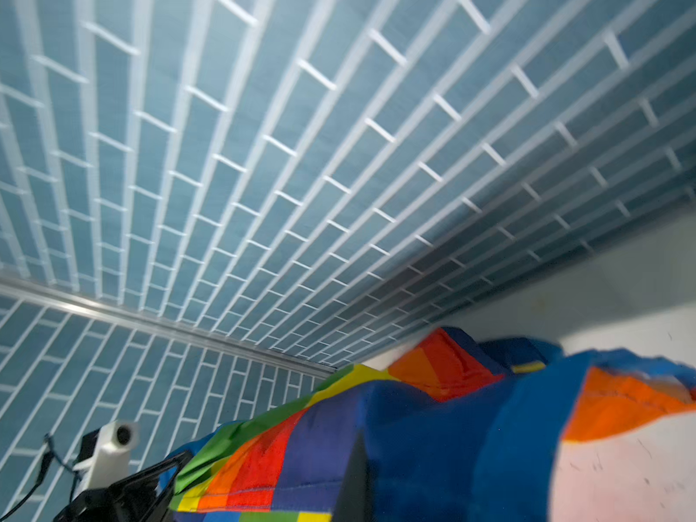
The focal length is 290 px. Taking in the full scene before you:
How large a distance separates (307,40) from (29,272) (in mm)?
754

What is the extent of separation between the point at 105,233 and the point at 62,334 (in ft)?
1.053

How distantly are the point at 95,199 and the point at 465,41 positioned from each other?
0.544 m

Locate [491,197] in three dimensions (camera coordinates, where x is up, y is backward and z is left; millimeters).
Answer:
(83, -400, -203)

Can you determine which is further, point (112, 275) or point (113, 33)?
point (112, 275)

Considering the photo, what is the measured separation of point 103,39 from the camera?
31.0 centimetres

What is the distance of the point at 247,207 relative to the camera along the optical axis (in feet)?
1.496

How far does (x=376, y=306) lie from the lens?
636mm

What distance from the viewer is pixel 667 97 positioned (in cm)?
27.1

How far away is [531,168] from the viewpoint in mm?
358

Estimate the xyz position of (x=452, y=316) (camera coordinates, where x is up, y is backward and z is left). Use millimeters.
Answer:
(-114, -616, -228)

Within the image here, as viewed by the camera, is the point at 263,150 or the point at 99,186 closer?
the point at 263,150

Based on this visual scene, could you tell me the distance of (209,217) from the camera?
1.578 ft

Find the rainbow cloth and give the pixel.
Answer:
(421,429)

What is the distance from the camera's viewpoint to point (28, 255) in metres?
0.617

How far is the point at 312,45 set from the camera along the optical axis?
0.296m

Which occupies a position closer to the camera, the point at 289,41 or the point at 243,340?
the point at 289,41

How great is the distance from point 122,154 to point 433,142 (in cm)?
40.0
